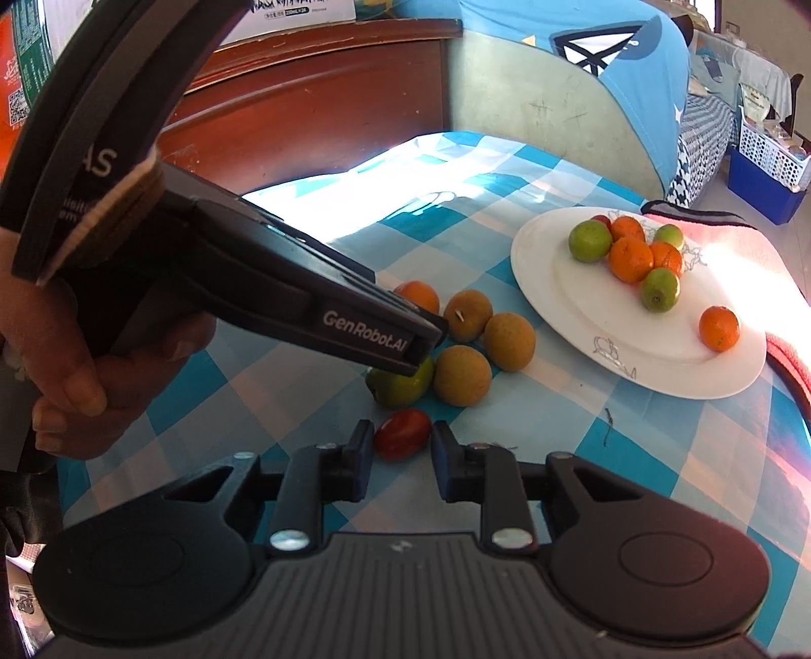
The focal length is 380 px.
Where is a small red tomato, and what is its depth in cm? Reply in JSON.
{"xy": [402, 440], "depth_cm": 14.6}
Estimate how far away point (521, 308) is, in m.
0.227
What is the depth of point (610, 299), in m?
0.221
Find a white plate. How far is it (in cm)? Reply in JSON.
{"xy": [548, 283], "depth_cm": 22.6}
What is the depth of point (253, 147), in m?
0.322
